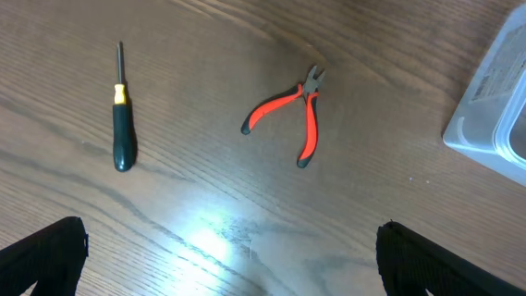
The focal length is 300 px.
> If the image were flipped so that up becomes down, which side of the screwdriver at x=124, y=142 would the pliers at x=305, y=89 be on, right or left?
Right
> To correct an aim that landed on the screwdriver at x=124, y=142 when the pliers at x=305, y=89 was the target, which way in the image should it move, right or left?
Right
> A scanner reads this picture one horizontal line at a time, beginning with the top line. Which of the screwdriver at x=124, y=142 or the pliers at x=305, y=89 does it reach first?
The pliers
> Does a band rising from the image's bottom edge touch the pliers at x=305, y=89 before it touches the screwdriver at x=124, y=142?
No
